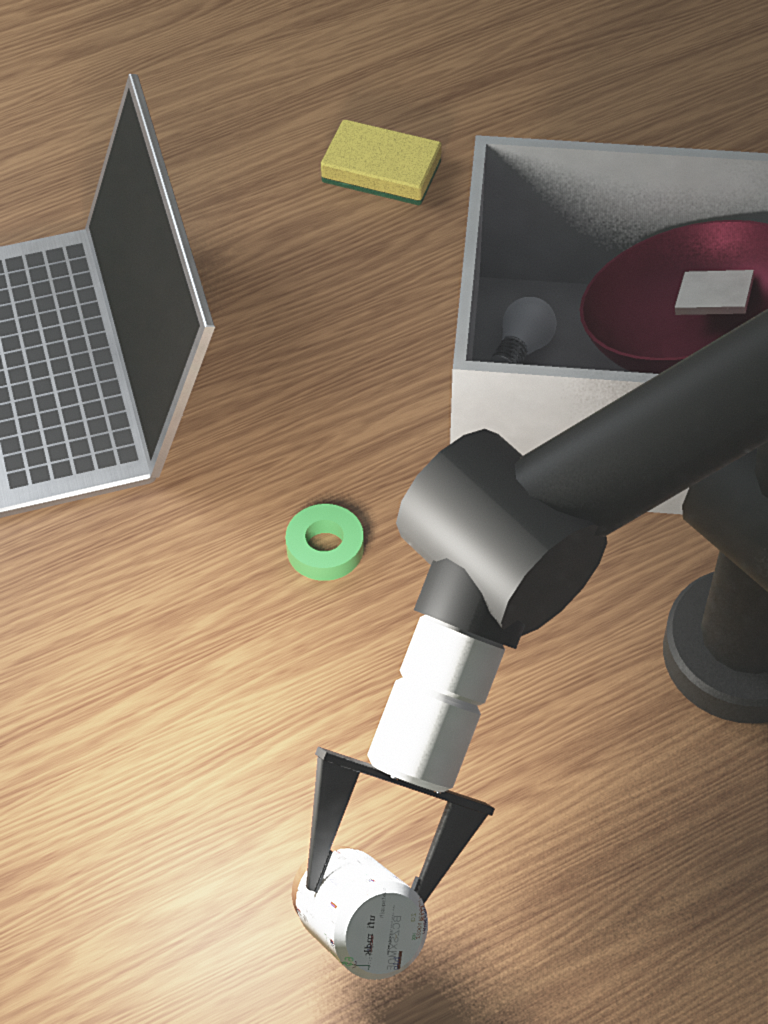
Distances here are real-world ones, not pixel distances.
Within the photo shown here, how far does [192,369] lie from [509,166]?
341mm

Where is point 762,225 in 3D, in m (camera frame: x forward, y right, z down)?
(1.598, 0.324, -0.245)

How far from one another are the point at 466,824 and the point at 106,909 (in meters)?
0.289

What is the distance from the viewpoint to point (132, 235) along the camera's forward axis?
162.1 cm

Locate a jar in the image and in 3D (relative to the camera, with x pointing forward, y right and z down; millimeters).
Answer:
[362, 915], at (1205, -14, 260)

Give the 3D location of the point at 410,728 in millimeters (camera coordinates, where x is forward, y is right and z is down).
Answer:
(1233, 18, 143)

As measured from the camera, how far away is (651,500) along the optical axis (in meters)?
1.226

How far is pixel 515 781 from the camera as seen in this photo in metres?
1.431

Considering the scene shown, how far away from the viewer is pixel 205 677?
1.487m

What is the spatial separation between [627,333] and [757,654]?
335 mm

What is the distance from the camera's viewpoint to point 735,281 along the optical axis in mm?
1600

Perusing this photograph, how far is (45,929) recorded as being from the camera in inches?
53.75

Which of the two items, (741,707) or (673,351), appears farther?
(673,351)

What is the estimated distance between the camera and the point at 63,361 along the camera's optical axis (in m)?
1.660

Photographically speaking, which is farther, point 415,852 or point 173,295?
point 173,295

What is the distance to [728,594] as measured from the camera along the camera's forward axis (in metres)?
1.382

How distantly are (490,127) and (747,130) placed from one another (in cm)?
25.3

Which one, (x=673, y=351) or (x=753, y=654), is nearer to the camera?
(x=753, y=654)
